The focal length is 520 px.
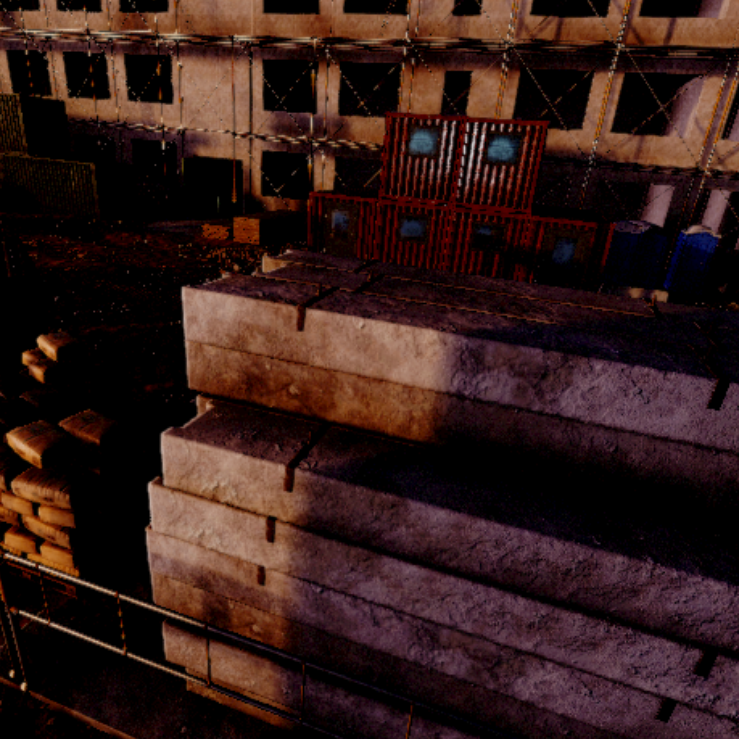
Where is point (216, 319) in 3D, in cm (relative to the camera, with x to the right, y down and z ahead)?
(-103, -33, 343)

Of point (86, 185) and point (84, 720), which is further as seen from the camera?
point (86, 185)

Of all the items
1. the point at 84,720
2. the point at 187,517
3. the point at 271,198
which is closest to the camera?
the point at 187,517

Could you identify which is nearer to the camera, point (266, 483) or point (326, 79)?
point (266, 483)

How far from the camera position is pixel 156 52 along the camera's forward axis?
85.2ft

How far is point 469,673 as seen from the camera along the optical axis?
3.00 metres

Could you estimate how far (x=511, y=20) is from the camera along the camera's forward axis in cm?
1966

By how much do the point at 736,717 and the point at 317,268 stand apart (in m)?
3.84

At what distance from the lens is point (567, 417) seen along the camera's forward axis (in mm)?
2938

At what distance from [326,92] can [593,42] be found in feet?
37.3

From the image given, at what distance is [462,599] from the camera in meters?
2.82

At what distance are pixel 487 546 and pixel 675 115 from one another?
30359mm

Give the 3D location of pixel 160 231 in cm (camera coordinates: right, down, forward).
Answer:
(-946, -625, 2309)

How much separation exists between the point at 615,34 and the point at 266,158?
16792 millimetres

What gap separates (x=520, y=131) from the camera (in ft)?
50.3

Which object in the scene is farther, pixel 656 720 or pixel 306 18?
pixel 306 18

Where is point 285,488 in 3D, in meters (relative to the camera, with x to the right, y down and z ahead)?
(-0.48, 0.68, 2.95)

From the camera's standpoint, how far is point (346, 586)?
3.04m

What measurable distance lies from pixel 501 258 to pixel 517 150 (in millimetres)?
3208

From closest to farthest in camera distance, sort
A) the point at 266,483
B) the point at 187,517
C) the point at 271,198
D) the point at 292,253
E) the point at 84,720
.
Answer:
the point at 266,483
the point at 187,517
the point at 84,720
the point at 292,253
the point at 271,198

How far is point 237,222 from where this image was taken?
20916 millimetres

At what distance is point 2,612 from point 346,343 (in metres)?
3.19

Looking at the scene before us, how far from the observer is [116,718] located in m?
3.67
